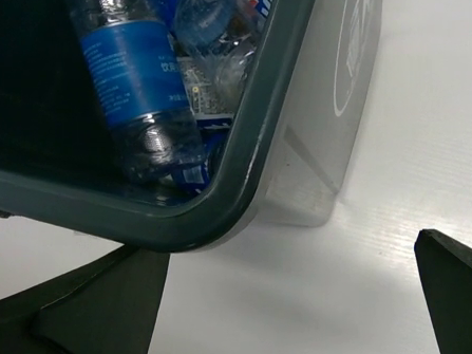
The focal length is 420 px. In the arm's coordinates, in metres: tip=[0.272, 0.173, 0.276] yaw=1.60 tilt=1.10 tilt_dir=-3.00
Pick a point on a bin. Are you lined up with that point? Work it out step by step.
Bin: pixel (15, 95)
Where the gripper would land if lowered vertically: (291, 237)
Offset right in the image ≈ -0.226 m
Offset up in the image ≈ 0.115 m
Image right, in the arm's axes = (cos(yaw), sin(yaw)) = (cos(1.60), sin(1.60)) = (-0.029, 1.000)
Image up, in the arm's axes = (-sin(yaw), cos(yaw)) = (-1.000, -0.029)
Move = offset right × image right + offset up × image up = -0.226 × (-0.029, 1.000) + 0.115 × (-1.000, -0.029) = (-0.108, -0.229) m
New position = tip + move = (0.272, 0.173) + (-0.108, -0.229) = (0.164, -0.056) m
Distance to move = √((-0.108)² + (-0.229)²) = 0.253 m
Lined up (within 0.02 m)? 0.253 ≥ 0.02, so no
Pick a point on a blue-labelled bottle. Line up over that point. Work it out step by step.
Blue-labelled bottle: pixel (126, 44)
Where the gripper would land if lowered vertically: (291, 237)
Offset right in the image ≈ -0.137 m
Offset up in the image ≈ 0.143 m
Image right, in the arm's axes = (cos(yaw), sin(yaw)) = (cos(1.60), sin(1.60)) = (-0.029, 1.000)
Image up, in the arm's axes = (-sin(yaw), cos(yaw)) = (-1.000, -0.029)
Move = offset right × image right + offset up × image up = -0.137 × (-0.029, 1.000) + 0.143 × (-1.000, -0.029) = (-0.139, -0.141) m
New position = tip + move = (0.272, 0.173) + (-0.139, -0.141) = (0.133, 0.032) m
Distance to move = √((-0.139)² + (-0.141)²) = 0.198 m
Already lined up (within 0.02 m)? 0.198 ≥ 0.02, so no
